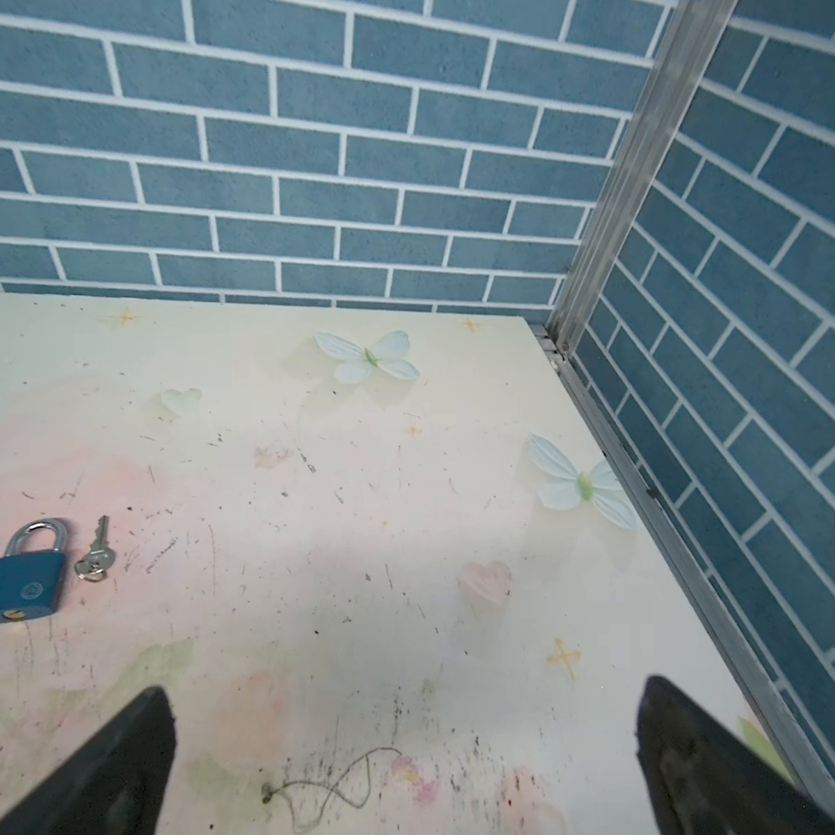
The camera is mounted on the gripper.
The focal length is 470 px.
(1) How far should I advance the hand so its fingertips are level with the padlock seen at column 21, row 586? I need it in cm. Roughly is fine.
Solution: 15 centimeters
(2) The gripper must shift which way to line up with the padlock seen at column 21, row 586, left or right?
Solution: left
(3) What's the along-axis gap between the gripper tips and the silver key seen at column 91, row 569? I need it in cm. Roughly is fine.
Solution: 18 centimeters
